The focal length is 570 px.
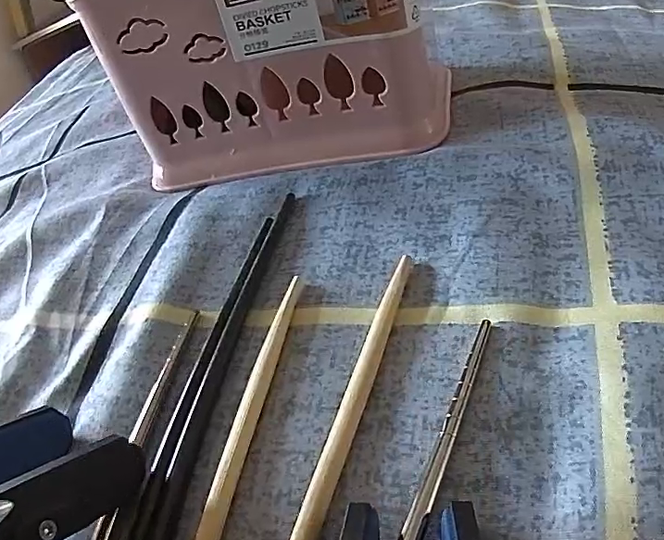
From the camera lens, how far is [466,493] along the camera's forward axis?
0.393 feet

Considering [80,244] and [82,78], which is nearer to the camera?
[80,244]

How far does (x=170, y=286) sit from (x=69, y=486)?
0.094m

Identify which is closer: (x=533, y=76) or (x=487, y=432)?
(x=487, y=432)

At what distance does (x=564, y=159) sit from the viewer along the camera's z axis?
0.202 metres

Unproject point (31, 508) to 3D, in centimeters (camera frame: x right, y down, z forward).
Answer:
(-7.1, 5.0, 10.9)

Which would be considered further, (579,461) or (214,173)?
(214,173)

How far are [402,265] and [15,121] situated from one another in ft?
1.619

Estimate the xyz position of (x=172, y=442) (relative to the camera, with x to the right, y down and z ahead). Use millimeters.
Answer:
(-47, 48, 155)

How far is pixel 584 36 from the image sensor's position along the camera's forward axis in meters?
0.297

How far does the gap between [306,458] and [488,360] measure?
0.054 m

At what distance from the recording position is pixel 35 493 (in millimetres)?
113

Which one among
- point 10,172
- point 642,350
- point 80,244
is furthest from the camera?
point 10,172

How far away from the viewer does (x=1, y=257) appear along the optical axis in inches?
10.84

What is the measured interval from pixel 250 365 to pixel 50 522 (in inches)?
3.02

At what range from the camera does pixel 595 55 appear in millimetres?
274

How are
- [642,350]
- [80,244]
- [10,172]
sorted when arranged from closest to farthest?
[642,350] → [80,244] → [10,172]

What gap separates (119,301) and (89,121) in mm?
234

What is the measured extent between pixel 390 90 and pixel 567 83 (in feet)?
0.310

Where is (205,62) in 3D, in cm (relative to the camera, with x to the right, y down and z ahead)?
(-5.5, -8.9, 22.8)

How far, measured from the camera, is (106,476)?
5.19 inches

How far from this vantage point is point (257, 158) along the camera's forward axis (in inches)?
10.09

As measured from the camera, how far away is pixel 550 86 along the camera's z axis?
25.4 centimetres
